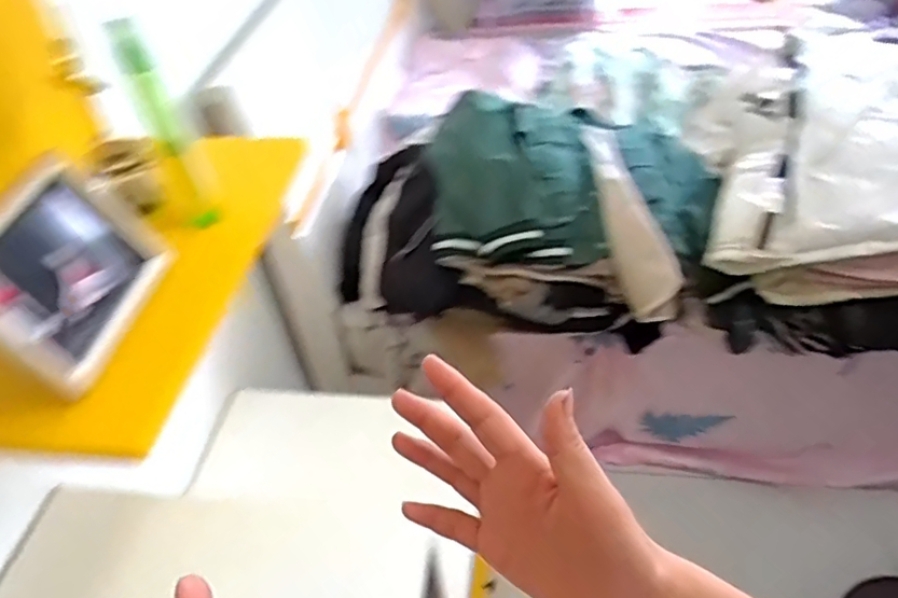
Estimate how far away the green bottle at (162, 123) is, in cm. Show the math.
Endpoints: (117, 18), (214, 223)
True size ≈ 22.4 cm
Size in pixels = √((214 − 117)² + (223 − 18)²) = 227 px
Focal length ≈ 640 px
Distance from the camera = focal length × true size ÷ size in pixels = 640 × 22.4 ÷ 227 = 63.2 cm
